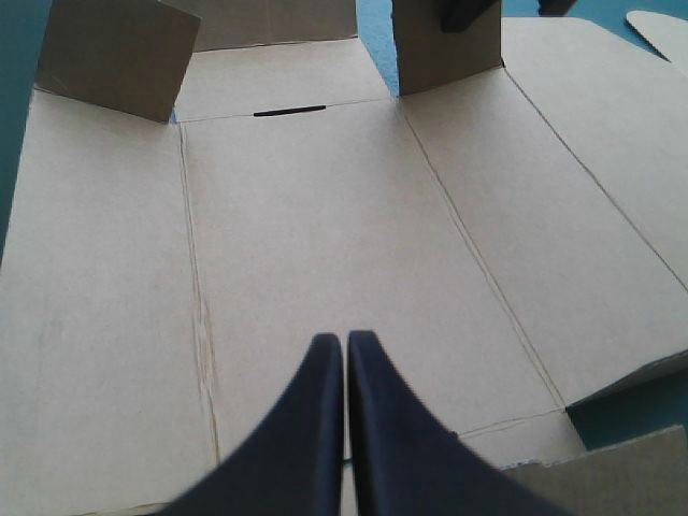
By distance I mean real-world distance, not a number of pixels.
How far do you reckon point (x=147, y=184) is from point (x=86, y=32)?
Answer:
Approximately 11cm
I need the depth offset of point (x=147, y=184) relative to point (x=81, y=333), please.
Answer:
Approximately 8cm
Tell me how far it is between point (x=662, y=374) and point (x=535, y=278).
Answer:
Approximately 8cm
